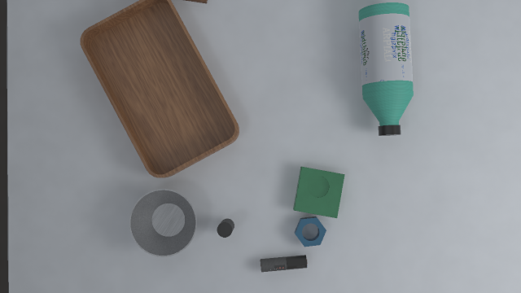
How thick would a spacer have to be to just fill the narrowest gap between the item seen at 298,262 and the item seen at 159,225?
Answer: 4.0 inches
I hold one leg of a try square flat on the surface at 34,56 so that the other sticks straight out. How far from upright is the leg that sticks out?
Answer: 0 deg
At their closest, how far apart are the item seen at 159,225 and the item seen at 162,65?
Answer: 0.6 inches
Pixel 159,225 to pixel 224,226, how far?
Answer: 4.2 inches
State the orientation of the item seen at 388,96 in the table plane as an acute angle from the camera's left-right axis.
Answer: 88 deg
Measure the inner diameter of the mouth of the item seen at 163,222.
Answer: 3.5 inches
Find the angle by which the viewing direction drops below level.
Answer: 88 deg
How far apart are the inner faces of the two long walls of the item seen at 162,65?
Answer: 5.2 inches
